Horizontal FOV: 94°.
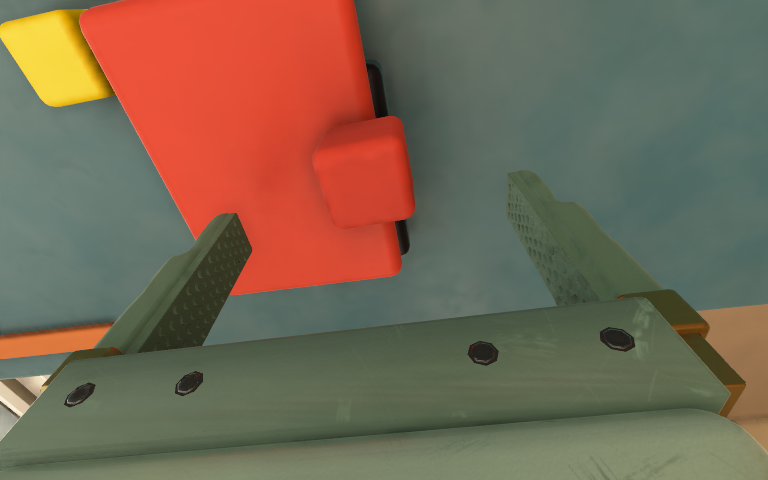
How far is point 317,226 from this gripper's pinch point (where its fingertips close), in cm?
4.5

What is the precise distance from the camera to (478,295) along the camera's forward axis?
0.269m

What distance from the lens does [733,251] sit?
0.794 ft

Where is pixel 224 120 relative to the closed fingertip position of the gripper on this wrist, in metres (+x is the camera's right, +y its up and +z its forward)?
(-0.065, 0.041, 0.006)

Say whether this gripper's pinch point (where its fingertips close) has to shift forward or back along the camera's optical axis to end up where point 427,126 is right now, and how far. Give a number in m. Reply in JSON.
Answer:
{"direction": "forward", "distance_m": 0.050}

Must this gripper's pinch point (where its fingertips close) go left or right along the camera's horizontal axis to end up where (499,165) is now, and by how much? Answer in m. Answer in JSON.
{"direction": "right", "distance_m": 0.073}

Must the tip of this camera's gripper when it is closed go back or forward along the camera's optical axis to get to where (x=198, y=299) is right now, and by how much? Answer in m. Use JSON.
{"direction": "back", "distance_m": 0.035}

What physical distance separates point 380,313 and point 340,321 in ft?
0.109

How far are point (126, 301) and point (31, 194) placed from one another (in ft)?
0.313

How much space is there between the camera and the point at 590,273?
88 millimetres

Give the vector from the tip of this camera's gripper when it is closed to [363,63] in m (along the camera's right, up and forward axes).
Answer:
(-0.003, 0.062, -0.003)

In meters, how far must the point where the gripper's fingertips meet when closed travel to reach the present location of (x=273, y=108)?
0.062

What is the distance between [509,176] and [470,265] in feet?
0.403

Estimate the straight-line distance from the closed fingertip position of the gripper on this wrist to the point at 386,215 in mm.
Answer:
12

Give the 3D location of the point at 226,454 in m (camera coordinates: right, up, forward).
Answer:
(-0.022, -0.030, 0.051)

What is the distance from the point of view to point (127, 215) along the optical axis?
239mm

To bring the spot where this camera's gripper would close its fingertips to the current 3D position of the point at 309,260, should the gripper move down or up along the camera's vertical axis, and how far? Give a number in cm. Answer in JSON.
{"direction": "down", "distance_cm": 2.2}

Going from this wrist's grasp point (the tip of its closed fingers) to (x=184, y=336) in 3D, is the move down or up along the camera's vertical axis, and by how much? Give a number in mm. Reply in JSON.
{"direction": "down", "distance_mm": 40}

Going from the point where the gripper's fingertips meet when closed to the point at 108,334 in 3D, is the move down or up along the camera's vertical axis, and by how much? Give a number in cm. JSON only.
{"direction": "down", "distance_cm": 3.6}

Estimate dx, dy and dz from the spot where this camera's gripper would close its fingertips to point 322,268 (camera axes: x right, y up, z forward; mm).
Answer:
(-29, -27, 50)
